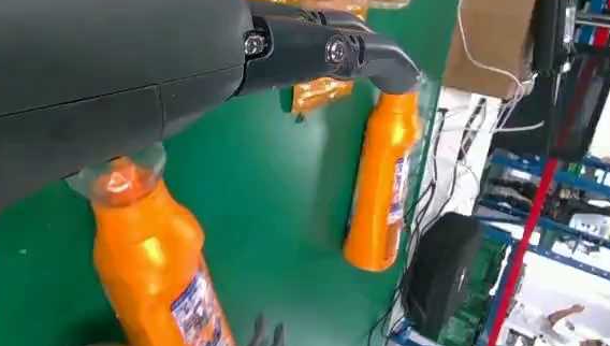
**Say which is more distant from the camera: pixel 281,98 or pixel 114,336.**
Pixel 281,98.

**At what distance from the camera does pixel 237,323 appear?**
0.553 metres.

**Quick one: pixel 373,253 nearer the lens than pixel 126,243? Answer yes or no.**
No.

